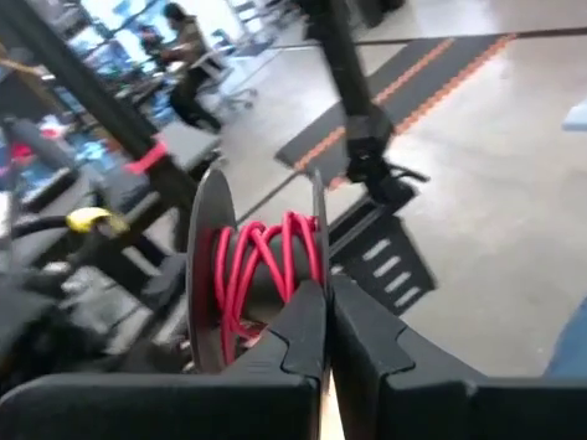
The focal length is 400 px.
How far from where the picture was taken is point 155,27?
4.273 m

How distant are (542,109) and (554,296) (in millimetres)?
1060

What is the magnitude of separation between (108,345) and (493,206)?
1643 millimetres

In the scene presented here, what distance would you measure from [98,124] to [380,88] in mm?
2850

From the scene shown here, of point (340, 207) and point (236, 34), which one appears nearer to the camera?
point (340, 207)

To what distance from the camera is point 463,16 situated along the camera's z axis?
3156 millimetres

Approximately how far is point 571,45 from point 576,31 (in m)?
0.135

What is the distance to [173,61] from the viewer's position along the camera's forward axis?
4.376 m

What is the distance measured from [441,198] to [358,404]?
184.2 cm

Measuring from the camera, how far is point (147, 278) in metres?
1.045

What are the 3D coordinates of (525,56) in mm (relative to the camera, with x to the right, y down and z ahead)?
(1310, -925, 2264)

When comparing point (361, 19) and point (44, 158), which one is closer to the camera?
point (44, 158)

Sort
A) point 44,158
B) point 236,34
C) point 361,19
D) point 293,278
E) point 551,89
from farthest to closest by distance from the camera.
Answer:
point 236,34 → point 361,19 → point 551,89 → point 44,158 → point 293,278

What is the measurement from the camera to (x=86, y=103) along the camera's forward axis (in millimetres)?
462

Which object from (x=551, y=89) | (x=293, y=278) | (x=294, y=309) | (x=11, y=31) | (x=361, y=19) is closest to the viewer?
(x=294, y=309)

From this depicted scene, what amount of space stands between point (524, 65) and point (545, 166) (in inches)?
36.54

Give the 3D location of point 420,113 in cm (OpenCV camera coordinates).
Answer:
(77.1, -64.9, 245.5)

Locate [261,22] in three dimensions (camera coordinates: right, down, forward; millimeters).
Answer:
(-435, -2644, 5397)

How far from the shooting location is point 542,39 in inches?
90.69

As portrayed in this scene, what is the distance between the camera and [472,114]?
2144 mm

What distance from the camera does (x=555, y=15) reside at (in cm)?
238.1

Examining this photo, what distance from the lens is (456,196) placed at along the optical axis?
5.767 ft
